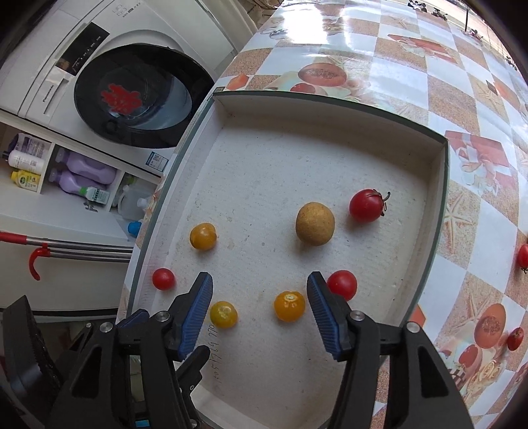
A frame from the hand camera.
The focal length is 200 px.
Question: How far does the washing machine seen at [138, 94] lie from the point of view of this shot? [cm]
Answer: Estimated at 39.4cm.

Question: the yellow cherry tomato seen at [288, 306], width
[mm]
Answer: About 22mm.

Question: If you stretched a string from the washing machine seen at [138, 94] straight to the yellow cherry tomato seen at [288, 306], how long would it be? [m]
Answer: Estimated: 0.602m.

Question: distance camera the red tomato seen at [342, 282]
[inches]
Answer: Depth: 4.6in.

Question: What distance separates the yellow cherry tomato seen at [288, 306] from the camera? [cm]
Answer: It's about 12.7cm away.

